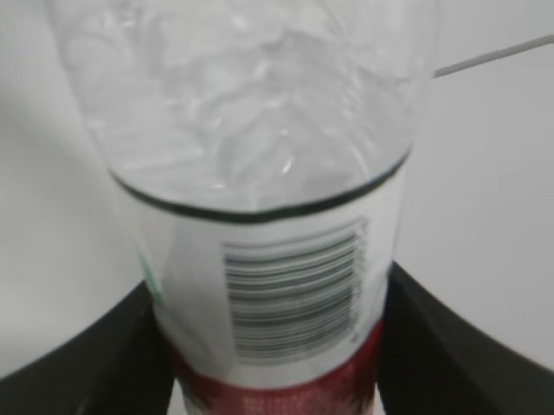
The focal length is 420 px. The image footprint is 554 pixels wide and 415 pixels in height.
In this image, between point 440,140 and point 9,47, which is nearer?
point 9,47

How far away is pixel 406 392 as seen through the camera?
3.34 inches

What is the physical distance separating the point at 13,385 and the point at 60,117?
158 mm

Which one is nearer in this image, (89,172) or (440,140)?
(89,172)

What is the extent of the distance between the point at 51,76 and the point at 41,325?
109 mm

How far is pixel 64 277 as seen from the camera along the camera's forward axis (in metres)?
0.18

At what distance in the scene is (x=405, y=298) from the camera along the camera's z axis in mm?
92

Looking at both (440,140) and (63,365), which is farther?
(440,140)

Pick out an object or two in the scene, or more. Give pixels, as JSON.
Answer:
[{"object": "bottle", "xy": [269, 217]}]

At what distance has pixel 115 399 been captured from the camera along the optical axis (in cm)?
6.3

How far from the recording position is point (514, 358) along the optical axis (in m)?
0.07

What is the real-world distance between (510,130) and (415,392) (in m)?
0.25

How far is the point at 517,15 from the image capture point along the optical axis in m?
0.28

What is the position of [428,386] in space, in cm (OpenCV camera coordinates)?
(2.6, 3.3, 7.3)

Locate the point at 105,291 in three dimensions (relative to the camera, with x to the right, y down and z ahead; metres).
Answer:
(-0.079, 0.045, 0.195)

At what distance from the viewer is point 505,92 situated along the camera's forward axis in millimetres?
282

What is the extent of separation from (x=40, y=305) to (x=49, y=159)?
0.06 metres

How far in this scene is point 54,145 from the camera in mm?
190
